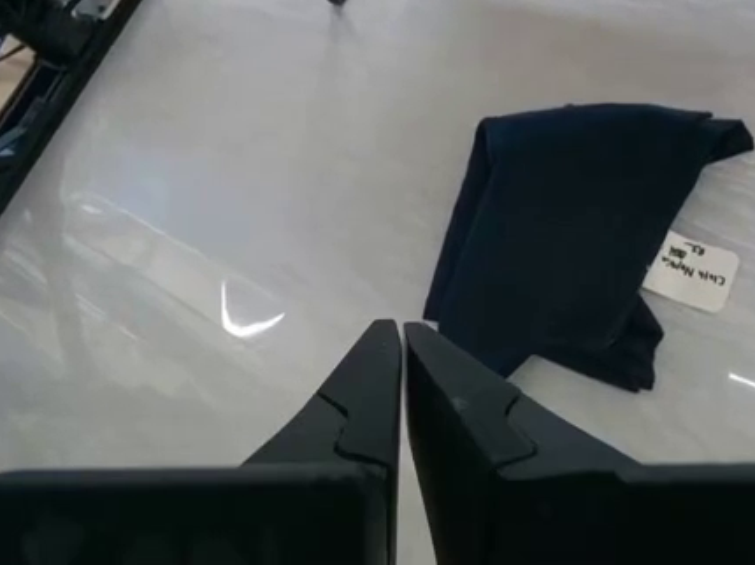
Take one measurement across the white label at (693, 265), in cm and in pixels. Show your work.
Actual size ~ 3.5 cm
Opposite edges: (680, 303), (702, 244)
Apparent size = sqrt((702 - 680)**2 + (303 - 244)**2) = 63 px
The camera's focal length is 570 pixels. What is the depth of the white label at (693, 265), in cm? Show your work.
Depth = focal length * actual size / apparent size = 570 * 3.5 / 63 = 31.7 cm
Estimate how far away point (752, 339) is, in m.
0.286
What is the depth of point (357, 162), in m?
0.418
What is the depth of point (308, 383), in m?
0.374
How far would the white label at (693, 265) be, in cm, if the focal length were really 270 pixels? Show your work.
Depth = focal length * actual size / apparent size = 270 * 3.5 / 63 = 15.0 cm
